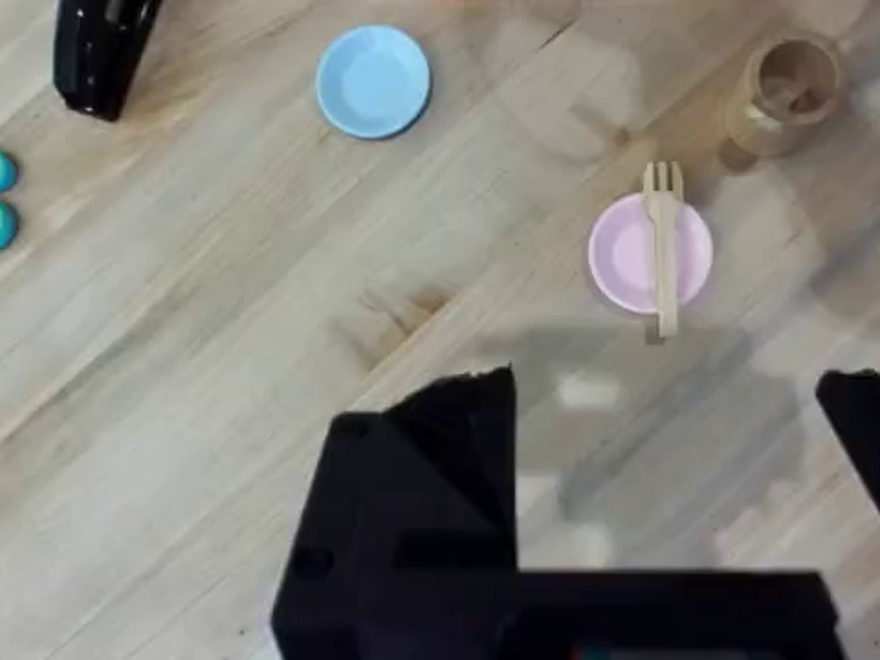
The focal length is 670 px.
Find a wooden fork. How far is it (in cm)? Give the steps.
Location: (662, 195)
Endpoints: (662, 162), (662, 338)
Size in the image = 338 - 162 = 176 px
Physical size ≈ 11.4 cm
Distance = focal length · physical size / size in the image = 670 · 11.4 / 176 = 43.4 cm
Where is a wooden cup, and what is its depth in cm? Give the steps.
Location: (805, 85)
Endpoints: (746, 66), (808, 136)
Size in the image = √((808 - 746)² + (136 - 66)²) = 94 px
Physical size ≈ 5.5 cm
Distance = focal length · physical size / size in the image = 670 · 5.5 / 94 = 39.2 cm
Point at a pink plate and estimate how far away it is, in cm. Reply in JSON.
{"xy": [622, 231], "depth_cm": 44.0}
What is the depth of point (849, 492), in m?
0.421
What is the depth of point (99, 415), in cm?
46.2
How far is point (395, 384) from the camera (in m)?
0.448
